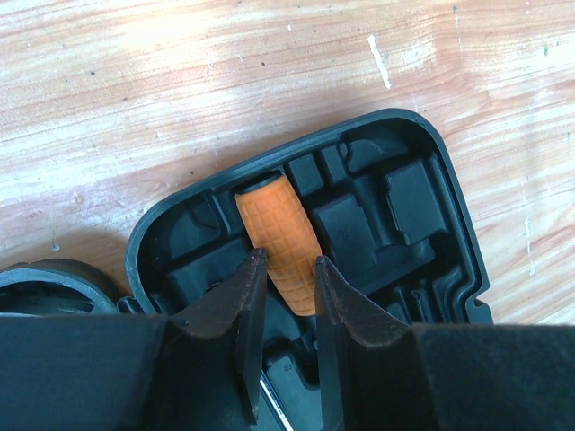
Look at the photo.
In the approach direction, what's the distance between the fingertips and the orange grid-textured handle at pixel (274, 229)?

about 5 millimeters

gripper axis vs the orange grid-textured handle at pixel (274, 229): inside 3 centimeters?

yes

